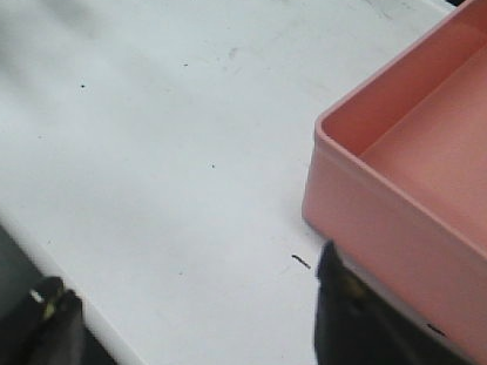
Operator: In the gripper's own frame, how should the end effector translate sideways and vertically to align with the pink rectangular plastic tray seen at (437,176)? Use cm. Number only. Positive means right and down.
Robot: (19.4, 10.5)
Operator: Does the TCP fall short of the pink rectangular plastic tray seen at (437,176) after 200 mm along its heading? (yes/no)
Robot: yes
